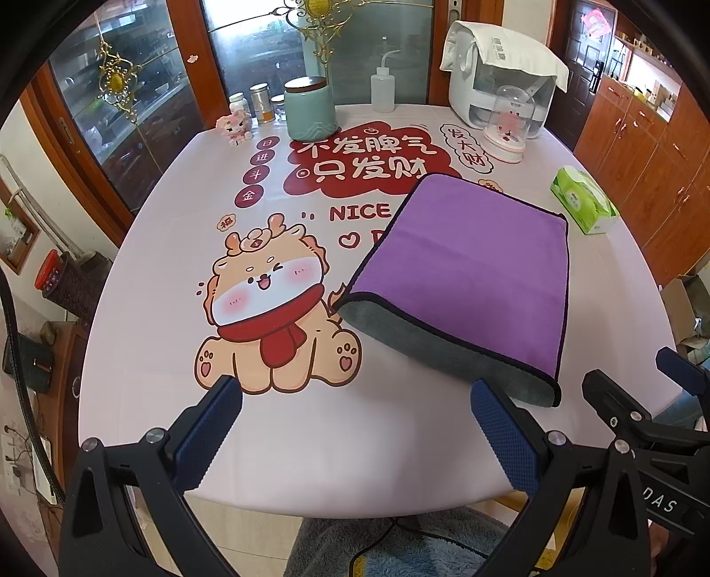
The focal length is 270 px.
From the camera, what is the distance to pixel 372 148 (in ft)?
1.63

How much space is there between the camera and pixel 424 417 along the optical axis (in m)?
0.26

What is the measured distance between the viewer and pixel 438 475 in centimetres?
23.0

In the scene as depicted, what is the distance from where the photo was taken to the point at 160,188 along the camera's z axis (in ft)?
1.65

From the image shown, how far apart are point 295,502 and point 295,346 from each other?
17.7 cm

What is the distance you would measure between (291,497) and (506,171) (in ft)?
2.15

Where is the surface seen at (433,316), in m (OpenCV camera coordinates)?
(0.094, 0.018, 0.310)

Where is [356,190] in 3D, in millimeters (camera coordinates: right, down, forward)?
(7, -184, 429)

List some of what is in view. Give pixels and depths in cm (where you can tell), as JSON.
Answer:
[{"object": "teal canister", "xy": [309, 109], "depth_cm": 44.7}, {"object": "white appliance", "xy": [502, 80]}, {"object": "purple towel", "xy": [471, 271], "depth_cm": 33.8}, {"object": "pink printed tablecloth", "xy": [178, 275], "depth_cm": 36.7}, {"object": "glass dome", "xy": [510, 129]}, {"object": "squeeze bottle", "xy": [383, 89], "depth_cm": 53.3}]

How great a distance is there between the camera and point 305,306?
0.33 m

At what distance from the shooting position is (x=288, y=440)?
0.840ft

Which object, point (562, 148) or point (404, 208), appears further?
point (562, 148)

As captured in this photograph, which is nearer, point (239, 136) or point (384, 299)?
point (384, 299)

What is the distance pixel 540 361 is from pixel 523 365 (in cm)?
4.6

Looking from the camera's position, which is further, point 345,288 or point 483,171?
point 483,171

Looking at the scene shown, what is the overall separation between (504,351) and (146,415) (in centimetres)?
46.5

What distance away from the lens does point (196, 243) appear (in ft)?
1.30

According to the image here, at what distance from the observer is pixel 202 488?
0.740 ft
